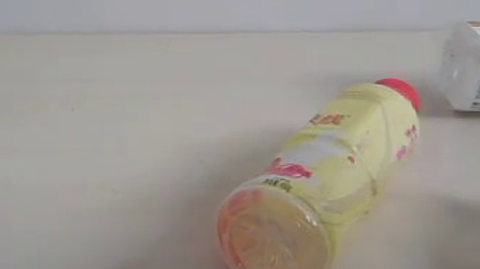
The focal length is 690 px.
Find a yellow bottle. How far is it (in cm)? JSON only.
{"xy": [285, 220], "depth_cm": 32.5}
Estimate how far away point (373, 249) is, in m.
0.407
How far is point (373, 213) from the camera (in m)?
0.437
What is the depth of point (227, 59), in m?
0.625
